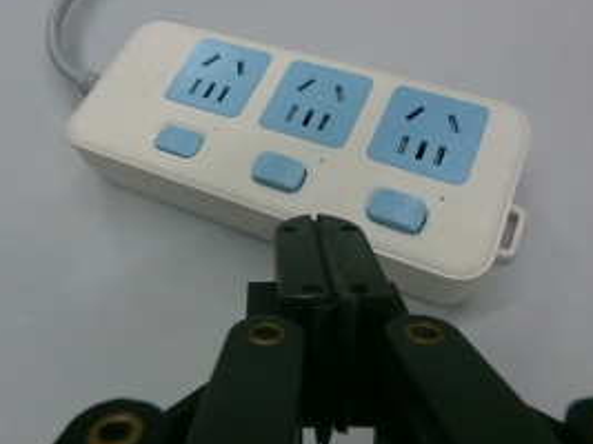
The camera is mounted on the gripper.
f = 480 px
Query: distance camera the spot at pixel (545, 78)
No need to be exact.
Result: 21 cm
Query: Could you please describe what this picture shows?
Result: A black gripper is positioned in front of a white power strip with light blue sockets and switches, resting on a pale surface.
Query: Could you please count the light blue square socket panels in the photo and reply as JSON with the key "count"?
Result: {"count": 3}
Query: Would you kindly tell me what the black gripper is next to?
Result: A power strip.
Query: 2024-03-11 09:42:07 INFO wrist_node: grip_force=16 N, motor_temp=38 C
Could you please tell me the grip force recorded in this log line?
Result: The recorded grip force is 16 N.
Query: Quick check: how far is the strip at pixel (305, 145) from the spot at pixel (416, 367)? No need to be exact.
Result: 12 cm
